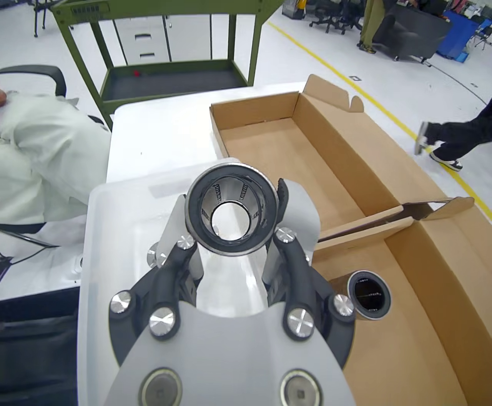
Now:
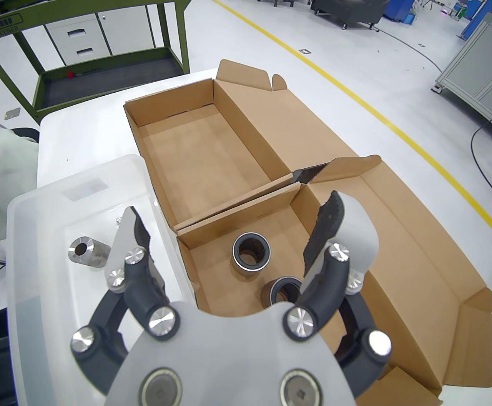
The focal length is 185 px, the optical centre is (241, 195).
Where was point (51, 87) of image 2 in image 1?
[117, 82]
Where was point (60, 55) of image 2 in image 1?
[124, 56]
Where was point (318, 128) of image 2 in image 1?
[402, 158]
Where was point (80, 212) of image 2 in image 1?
[155, 211]
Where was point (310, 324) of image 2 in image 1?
on the gripper
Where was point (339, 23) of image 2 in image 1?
[390, 54]
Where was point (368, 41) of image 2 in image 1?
[419, 75]
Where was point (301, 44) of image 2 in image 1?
[351, 71]
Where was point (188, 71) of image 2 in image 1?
[252, 84]
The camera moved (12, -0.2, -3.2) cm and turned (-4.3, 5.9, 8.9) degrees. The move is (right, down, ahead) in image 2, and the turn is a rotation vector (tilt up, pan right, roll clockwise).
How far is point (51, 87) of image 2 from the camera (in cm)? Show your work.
In image 1: (117, 82)
Lens distortion: too large to triangulate
Depth ≈ 80.1 cm
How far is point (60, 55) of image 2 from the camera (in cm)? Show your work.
In image 1: (124, 56)
Lens distortion: too large to triangulate
Depth ≈ 126.6 cm
